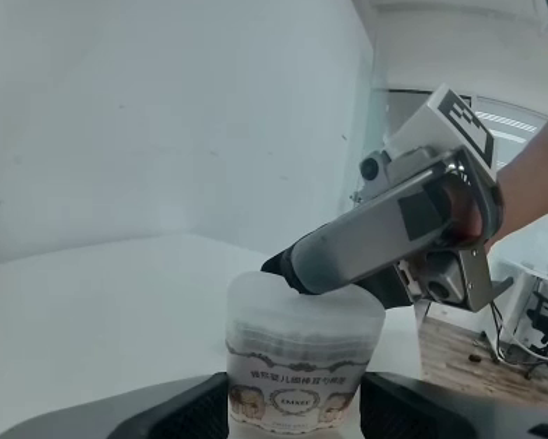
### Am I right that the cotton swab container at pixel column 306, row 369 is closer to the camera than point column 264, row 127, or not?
yep

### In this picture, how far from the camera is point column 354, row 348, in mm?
65 millimeters

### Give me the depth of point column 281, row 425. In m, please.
0.067 meters

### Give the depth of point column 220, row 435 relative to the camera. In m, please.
0.058 meters

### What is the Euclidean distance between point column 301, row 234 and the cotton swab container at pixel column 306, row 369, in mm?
1121 millimeters

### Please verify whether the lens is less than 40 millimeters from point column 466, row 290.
nope

